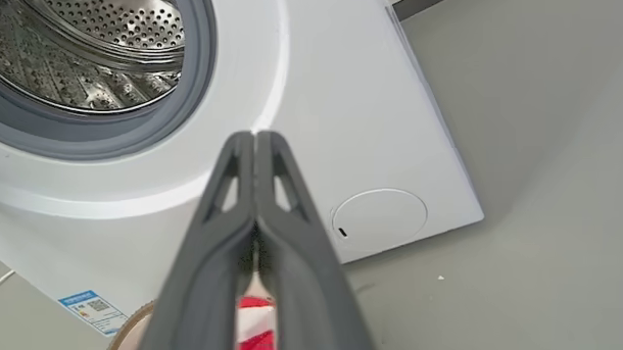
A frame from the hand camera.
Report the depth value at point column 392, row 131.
approximately 21.5 inches
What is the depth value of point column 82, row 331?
approximately 36.0 inches
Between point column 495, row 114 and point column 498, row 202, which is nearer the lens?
point column 498, row 202
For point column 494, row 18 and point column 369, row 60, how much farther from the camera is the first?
approximately 18.6 inches
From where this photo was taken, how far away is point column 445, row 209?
approximately 25.1 inches
